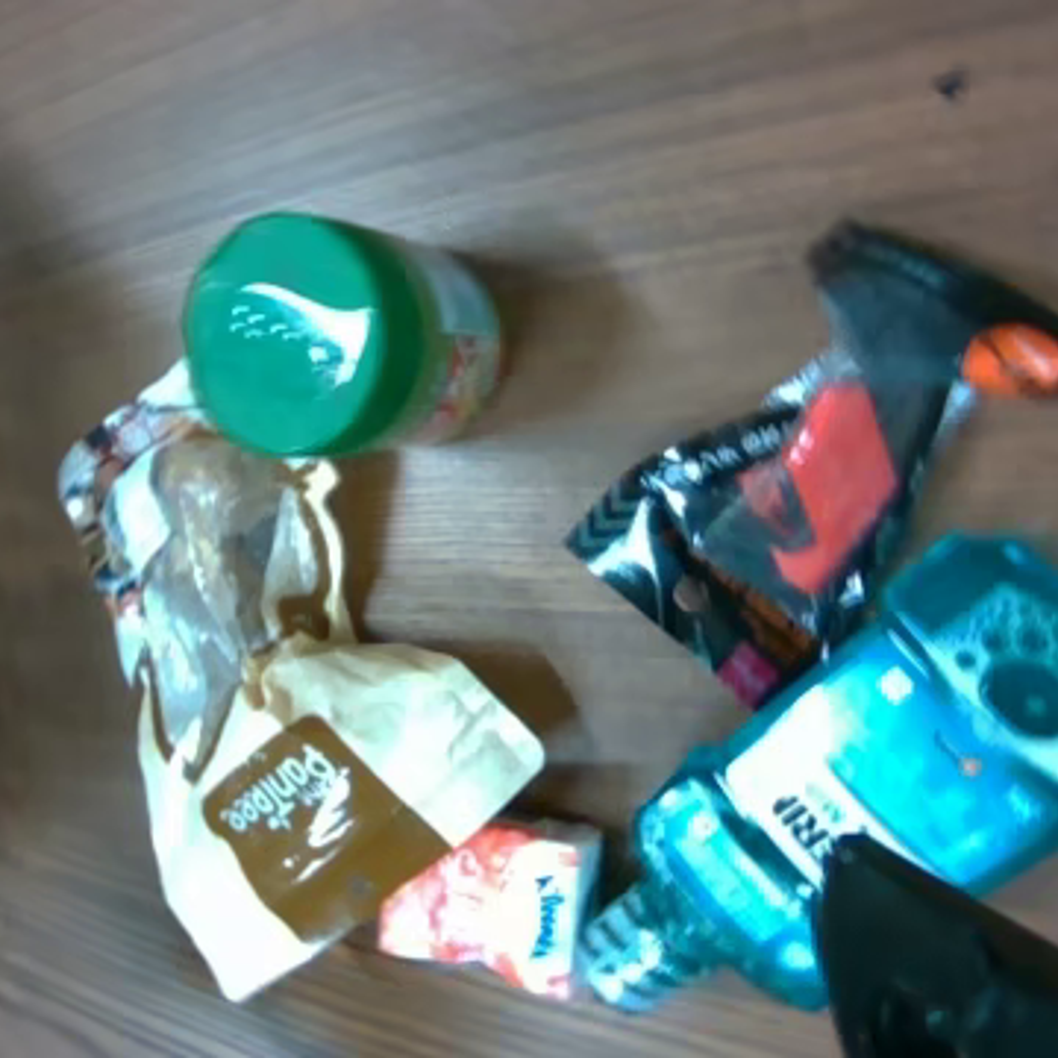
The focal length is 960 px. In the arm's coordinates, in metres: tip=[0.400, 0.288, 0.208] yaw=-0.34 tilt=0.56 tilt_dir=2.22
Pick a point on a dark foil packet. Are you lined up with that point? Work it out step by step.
Dark foil packet: at (742, 533)
Where the gripper would land: (731, 569)
Error right in the picture ≈ 0.003 m
Error up in the picture ≈ 0.010 m
Picture right, in the arm's axes = (cos(yaw), sin(yaw)) = (cos(-0.34), sin(-0.34)) = (0.943, -0.333)
Picture up, in the arm's axes = (-sin(yaw), cos(yaw)) = (0.333, 0.943)
Move = error right × picture right + error up × picture up = 0.003 × (0.943, -0.333) + 0.010 × (0.333, 0.943) = (0.006, 0.008) m
Target = tip + move = (0.400, 0.288) + (0.006, 0.008) = (0.406, 0.296) m
Length of the move = √(0.006² + 0.008²) = 0.010 m
Lined up (within 0.02 m)? 0.010 < 0.02, so yes
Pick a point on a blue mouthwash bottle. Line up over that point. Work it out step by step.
Blue mouthwash bottle: at (988, 733)
Where the gripper would land: (731, 569)
Error right in the picture ≈ 0.065 m
Error up in the picture ≈ -0.031 m
Picture right, in the arm's axes = (cos(yaw), sin(yaw)) = (cos(-0.34), sin(-0.34)) = (0.943, -0.333)
Picture up, in the arm's axes = (-sin(yaw), cos(yaw)) = (0.333, 0.943)
Move = error right × picture right + error up × picture up = 0.065 × (0.943, -0.333) + (-0.031) × (0.333, 0.943) = (0.051, -0.051) m
Target = tip + move = (0.400, 0.288) + (0.051, -0.051) = (0.451, 0.237) m
Length of the move = √(0.051² + (-0.051)²) = 0.072 m
Lined up before the move (within 0.02 m)? 0.072 ≥ 0.02, so no
